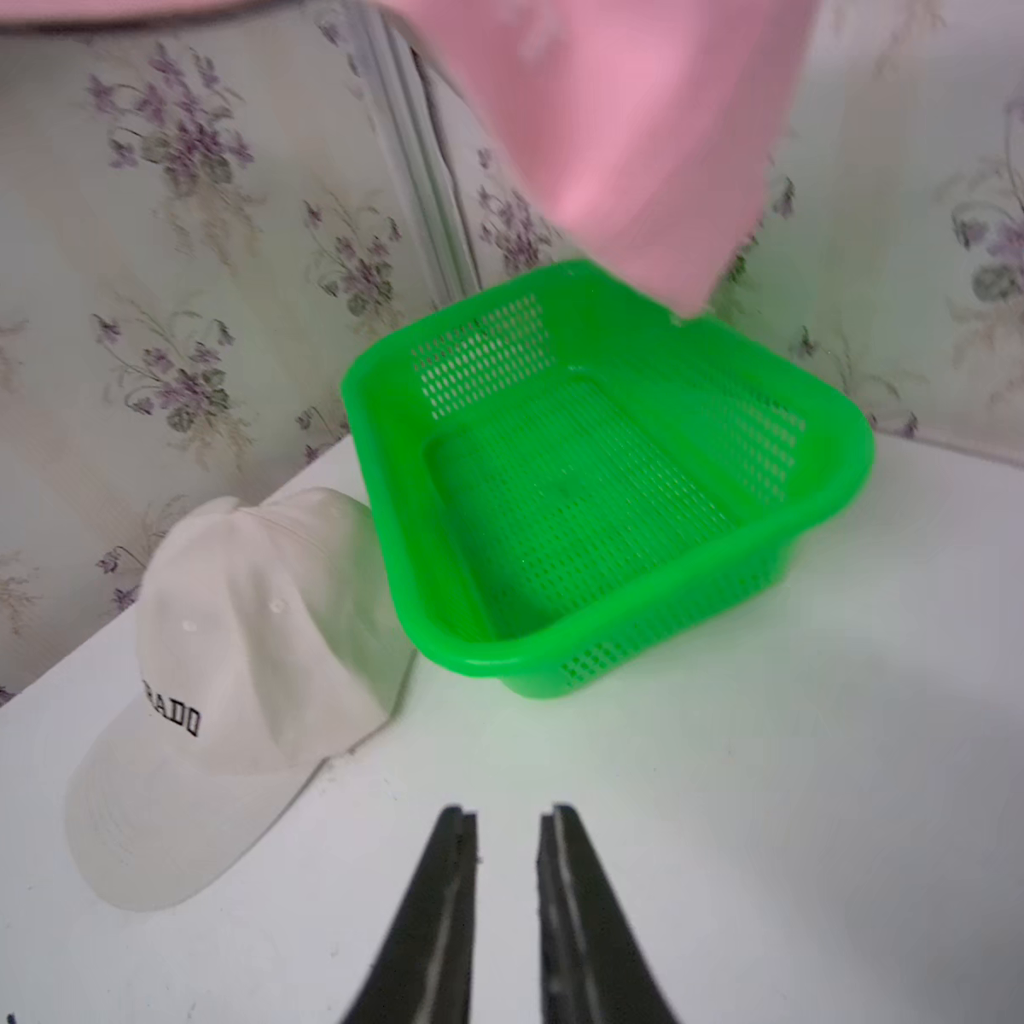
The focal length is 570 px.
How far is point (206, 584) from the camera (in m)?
0.322
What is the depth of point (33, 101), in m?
0.426
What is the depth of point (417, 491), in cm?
45.1
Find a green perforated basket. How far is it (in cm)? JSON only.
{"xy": [601, 456], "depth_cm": 47.0}
